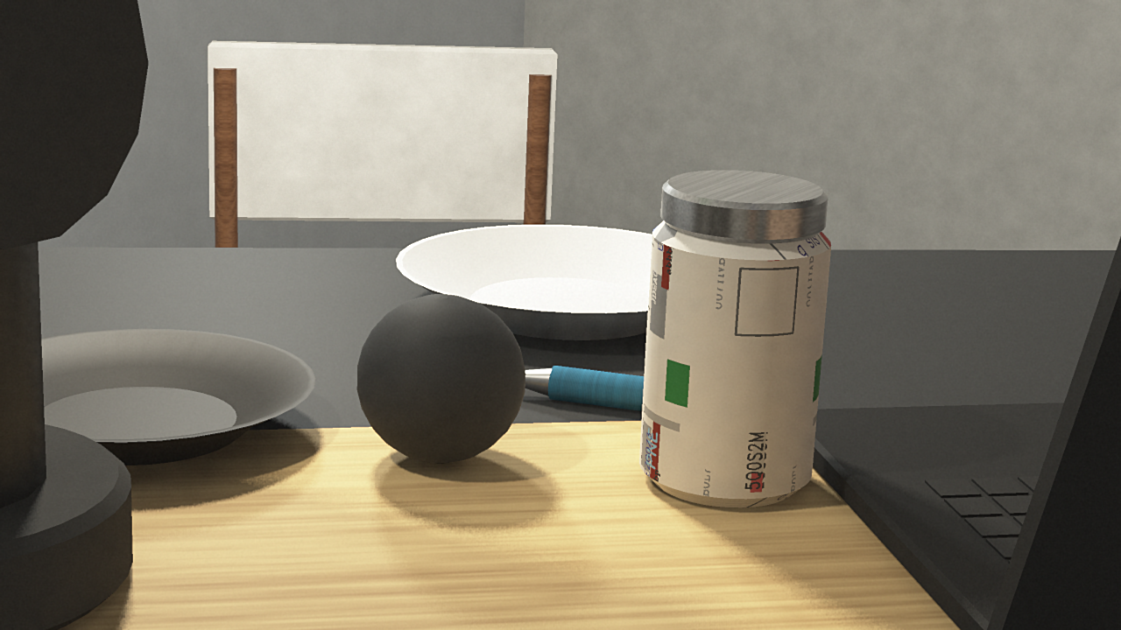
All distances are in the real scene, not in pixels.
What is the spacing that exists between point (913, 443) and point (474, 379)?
18.2 centimetres

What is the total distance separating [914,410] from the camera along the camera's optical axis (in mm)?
794

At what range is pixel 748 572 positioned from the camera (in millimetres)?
654

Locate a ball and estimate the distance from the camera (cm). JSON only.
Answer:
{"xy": [440, 378], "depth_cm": 70.7}

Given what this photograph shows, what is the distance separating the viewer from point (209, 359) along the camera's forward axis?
81.7cm

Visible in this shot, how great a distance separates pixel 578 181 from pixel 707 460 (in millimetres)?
3904

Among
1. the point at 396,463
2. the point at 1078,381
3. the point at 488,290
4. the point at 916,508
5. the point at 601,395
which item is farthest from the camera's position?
the point at 488,290

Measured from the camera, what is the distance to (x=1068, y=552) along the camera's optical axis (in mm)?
565

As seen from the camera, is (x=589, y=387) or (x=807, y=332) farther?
(x=589, y=387)

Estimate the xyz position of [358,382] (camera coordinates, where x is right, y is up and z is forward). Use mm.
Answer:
(-79, -26, 731)

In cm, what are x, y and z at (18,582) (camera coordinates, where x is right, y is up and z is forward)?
(-16.5, -8.1, 56.9)

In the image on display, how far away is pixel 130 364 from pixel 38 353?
0.701 ft

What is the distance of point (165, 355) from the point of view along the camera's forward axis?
2.691 ft

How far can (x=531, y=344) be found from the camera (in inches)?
35.62

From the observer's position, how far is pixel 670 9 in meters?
4.327

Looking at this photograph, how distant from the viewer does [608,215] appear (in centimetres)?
455.3

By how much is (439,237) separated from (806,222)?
354 millimetres

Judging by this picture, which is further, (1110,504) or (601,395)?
(601,395)
